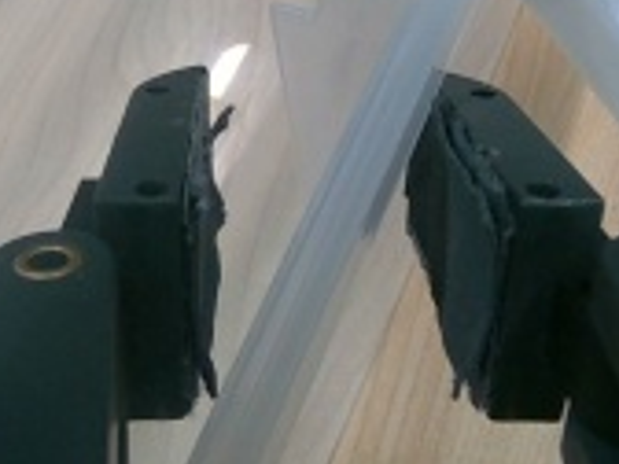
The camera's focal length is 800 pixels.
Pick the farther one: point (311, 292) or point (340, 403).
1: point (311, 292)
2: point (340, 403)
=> 2: point (340, 403)
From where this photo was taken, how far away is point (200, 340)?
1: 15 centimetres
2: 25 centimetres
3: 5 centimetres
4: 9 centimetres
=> 4: 9 centimetres
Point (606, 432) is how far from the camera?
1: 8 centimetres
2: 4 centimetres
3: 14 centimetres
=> 1: 8 centimetres
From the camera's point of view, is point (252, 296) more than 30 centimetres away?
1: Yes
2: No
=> 2: No
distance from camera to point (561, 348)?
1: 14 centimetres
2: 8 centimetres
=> 2: 8 centimetres
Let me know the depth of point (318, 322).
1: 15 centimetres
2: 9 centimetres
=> 2: 9 centimetres
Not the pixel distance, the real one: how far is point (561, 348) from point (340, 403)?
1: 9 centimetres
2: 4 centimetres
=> 1: 9 centimetres
